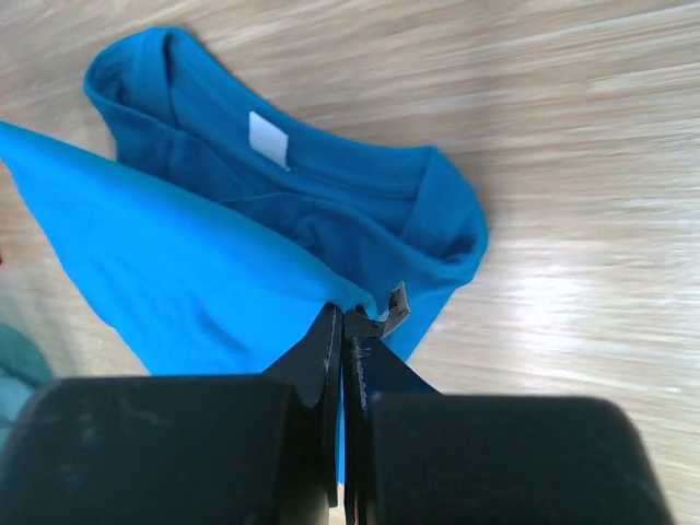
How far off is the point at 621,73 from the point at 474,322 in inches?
4.62

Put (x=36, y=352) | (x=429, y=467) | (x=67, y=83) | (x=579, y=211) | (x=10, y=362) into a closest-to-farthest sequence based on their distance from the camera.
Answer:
(x=429, y=467) < (x=579, y=211) < (x=67, y=83) < (x=36, y=352) < (x=10, y=362)

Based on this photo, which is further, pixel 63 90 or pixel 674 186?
pixel 63 90

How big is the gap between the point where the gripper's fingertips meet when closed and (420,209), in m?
0.067

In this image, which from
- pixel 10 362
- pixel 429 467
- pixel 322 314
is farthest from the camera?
pixel 10 362

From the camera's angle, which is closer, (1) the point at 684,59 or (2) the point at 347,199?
(1) the point at 684,59

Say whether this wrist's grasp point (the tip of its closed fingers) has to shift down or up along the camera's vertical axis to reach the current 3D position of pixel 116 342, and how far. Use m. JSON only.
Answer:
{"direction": "down", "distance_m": 0.054}

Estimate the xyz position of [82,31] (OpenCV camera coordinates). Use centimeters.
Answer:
(-16.1, -13.8, 25.3)

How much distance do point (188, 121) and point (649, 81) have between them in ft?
0.688

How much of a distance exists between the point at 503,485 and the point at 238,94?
8.73 inches

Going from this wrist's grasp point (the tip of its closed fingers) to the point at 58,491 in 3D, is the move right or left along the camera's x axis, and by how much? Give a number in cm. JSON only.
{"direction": "left", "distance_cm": 1.7}

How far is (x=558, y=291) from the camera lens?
0.602 feet

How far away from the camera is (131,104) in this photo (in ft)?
0.798

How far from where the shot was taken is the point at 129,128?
0.246 m

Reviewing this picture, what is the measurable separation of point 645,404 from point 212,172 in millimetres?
238

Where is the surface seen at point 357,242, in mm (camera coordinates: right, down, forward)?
(3, -10, 209)

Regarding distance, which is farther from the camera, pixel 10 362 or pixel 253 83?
pixel 10 362

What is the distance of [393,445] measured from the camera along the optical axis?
3.1 cm

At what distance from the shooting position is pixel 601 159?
0.517 ft

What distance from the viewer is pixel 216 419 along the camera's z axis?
32mm

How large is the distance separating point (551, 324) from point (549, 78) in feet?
0.337

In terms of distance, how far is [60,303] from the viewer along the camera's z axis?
0.401m

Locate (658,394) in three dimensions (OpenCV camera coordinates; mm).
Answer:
(131, 56, 180)

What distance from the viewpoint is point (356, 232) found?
8.19 inches

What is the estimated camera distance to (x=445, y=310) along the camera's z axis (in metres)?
0.212

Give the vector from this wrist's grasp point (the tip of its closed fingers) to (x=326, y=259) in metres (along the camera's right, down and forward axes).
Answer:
(-0.010, -0.019, 0.067)

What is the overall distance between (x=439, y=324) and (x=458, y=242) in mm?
51
